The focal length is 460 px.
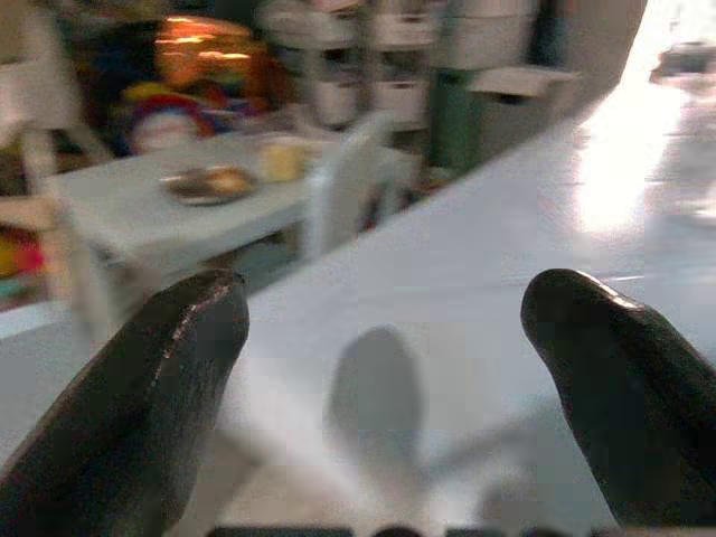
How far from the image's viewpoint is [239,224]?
2.852 ft

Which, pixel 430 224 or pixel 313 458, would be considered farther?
pixel 430 224

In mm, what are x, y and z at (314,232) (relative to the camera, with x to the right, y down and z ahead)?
(-74, -56, 726)

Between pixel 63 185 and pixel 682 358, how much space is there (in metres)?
1.211

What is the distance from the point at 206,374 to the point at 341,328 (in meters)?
0.101

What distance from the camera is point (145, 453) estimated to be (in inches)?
2.41

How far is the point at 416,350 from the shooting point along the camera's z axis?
0.165m

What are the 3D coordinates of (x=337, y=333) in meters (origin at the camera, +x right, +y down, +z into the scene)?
(-0.009, 0.026, 0.173)

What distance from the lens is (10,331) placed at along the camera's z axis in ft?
1.192

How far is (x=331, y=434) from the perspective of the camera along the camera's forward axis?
0.144 meters

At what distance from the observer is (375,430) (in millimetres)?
142

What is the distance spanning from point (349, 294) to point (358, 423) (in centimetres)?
6.7

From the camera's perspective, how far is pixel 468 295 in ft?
0.660

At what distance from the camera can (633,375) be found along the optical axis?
0.068 m

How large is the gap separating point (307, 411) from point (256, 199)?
85.1 centimetres

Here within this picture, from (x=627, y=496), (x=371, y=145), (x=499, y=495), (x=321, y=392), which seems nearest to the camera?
(x=627, y=496)

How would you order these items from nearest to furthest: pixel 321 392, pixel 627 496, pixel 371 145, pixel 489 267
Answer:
pixel 627 496 → pixel 321 392 → pixel 489 267 → pixel 371 145

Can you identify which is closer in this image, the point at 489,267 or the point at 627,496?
the point at 627,496

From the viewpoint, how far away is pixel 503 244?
9.79 inches

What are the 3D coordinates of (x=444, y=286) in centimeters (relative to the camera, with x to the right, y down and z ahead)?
(3.8, 0.9, 20.8)

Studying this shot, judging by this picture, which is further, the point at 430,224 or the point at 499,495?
the point at 430,224

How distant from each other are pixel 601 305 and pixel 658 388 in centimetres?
1.8

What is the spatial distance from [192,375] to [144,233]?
863mm
